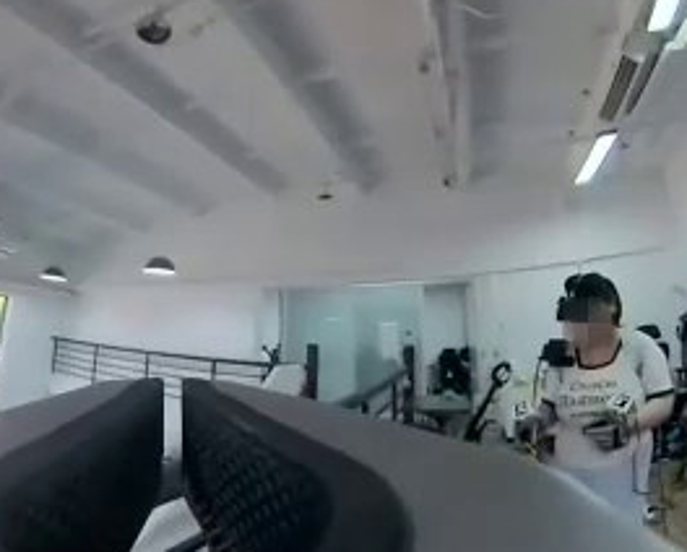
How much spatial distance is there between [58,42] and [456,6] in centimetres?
294.6

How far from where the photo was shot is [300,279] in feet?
19.926

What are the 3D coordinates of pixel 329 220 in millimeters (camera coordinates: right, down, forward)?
(-191, -811, 5946)

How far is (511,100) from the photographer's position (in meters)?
3.728

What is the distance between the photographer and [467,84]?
3.246 meters

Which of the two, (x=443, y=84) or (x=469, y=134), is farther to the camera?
(x=469, y=134)

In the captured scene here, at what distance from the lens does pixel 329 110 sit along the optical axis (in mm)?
3912

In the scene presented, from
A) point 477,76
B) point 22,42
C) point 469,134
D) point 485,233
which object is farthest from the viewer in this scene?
point 485,233

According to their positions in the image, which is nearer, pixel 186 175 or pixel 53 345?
pixel 186 175

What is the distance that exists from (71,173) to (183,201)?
1781mm

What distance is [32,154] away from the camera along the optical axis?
3.788 metres

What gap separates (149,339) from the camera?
6647 millimetres

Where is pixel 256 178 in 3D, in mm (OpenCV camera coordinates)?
(-1128, -1304, 5175)

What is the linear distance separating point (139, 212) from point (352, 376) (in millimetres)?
4608

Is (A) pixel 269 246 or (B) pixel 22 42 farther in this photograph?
(A) pixel 269 246

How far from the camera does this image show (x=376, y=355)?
693.7 centimetres

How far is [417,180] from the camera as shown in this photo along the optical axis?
5.628 metres

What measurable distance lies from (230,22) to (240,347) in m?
5.077

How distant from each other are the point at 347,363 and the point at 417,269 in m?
2.257

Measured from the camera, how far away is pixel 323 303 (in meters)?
7.160

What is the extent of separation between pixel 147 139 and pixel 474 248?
438.5cm

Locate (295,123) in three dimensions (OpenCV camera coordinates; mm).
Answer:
(-428, -1554, 3908)

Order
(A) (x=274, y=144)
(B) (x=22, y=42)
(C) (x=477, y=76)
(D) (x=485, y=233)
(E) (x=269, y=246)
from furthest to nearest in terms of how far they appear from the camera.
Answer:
(E) (x=269, y=246) → (D) (x=485, y=233) → (A) (x=274, y=144) → (C) (x=477, y=76) → (B) (x=22, y=42)
